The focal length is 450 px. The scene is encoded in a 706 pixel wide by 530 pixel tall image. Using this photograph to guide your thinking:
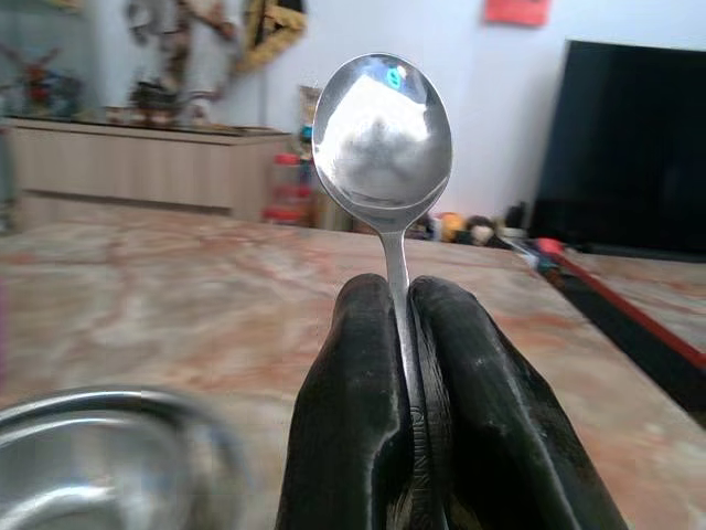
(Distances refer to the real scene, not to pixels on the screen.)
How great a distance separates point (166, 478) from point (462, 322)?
190 millimetres

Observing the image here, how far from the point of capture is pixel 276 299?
1.663ft

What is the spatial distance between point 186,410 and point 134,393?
0.031m

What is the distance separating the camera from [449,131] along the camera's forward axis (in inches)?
5.01

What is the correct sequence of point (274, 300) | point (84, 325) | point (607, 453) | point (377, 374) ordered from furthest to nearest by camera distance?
point (274, 300) > point (84, 325) > point (607, 453) > point (377, 374)

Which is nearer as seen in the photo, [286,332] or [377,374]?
[377,374]

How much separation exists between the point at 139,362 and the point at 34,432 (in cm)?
15.4

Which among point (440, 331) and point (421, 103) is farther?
point (421, 103)

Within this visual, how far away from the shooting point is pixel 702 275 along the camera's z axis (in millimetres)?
836

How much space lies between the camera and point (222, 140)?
85.5 centimetres

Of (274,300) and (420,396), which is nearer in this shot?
(420,396)

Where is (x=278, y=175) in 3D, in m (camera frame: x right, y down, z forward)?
(-0.182, -0.206, 1.075)

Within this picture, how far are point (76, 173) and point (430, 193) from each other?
0.980 meters

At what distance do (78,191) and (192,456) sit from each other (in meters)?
0.886

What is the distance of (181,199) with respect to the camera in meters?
0.896

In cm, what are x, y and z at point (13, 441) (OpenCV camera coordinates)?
(-15.5, 8.2, 20.1)

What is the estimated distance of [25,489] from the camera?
0.194 m

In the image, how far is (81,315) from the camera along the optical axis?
42.8cm

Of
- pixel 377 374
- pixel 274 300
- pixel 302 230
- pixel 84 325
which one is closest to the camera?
pixel 377 374

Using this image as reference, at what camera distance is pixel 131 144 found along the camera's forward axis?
86.7 cm

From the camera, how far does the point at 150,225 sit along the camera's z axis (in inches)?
30.76

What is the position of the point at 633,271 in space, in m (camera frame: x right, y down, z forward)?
(0.529, 0.020, 0.833)

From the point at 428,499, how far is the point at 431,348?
2.3 cm
